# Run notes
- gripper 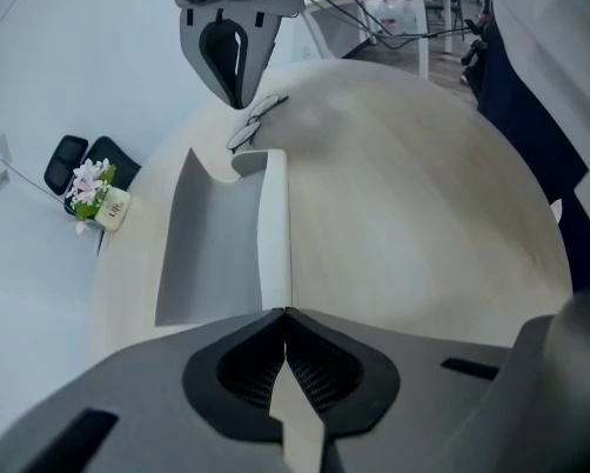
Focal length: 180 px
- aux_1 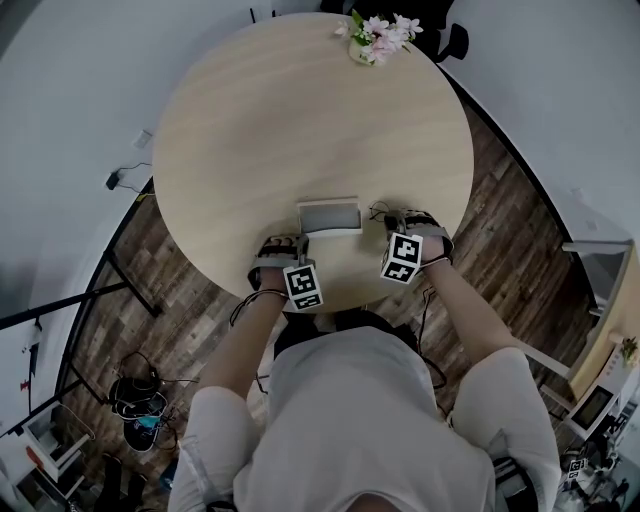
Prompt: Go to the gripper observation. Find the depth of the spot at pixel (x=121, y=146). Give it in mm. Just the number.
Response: 724

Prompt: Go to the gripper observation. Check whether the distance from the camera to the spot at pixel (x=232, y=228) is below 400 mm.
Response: Yes.

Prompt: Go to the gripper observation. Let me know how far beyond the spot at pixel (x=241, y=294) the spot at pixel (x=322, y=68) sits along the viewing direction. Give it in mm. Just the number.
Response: 77

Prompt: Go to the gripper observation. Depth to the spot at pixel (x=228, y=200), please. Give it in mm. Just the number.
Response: 182

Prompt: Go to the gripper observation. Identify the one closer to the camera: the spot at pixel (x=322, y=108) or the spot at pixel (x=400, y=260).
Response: spot at pixel (x=400, y=260)

